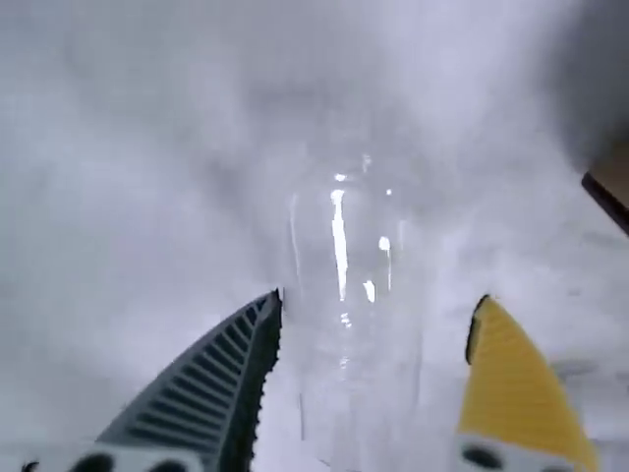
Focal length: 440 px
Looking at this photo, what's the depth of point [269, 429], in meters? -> 0.203
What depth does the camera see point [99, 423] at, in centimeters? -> 20.5
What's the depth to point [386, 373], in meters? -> 0.180
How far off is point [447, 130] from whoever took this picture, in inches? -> 5.1
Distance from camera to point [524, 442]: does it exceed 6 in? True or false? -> false
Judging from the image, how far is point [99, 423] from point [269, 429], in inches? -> 3.1
